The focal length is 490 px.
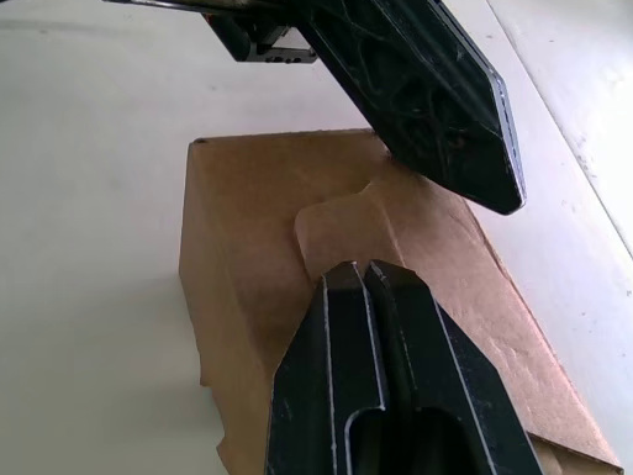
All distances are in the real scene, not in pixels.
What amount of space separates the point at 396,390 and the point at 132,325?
9.6 cm

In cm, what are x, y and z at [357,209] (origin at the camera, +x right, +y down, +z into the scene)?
(1.0, -0.7, 11.5)

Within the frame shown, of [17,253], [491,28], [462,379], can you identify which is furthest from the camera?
[491,28]

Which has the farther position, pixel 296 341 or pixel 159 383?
pixel 159 383

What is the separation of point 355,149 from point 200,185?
0.042m

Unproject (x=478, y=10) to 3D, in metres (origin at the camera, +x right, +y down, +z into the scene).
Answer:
(0.096, -0.136, 0.292)

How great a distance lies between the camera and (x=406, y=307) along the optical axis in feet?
0.254

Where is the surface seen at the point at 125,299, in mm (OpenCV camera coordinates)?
(-56, 18, 140)

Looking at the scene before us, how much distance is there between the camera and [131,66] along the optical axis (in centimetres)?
19.1

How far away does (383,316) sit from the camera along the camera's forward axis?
0.260 feet

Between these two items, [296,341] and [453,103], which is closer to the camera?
[296,341]

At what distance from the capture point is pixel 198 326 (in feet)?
0.439

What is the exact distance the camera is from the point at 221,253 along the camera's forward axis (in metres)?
0.102

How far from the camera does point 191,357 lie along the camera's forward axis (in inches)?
5.31

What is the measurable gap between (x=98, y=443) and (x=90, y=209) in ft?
0.238

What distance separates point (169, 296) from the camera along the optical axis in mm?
143

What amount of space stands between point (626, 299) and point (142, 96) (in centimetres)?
21.6

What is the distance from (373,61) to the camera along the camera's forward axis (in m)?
0.109

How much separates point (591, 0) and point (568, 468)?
0.352 m

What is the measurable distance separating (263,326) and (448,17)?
7.6 cm

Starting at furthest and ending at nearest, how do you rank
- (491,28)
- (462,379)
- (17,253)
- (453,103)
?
(491,28)
(17,253)
(453,103)
(462,379)

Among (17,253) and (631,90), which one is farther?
(631,90)

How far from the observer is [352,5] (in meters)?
0.106
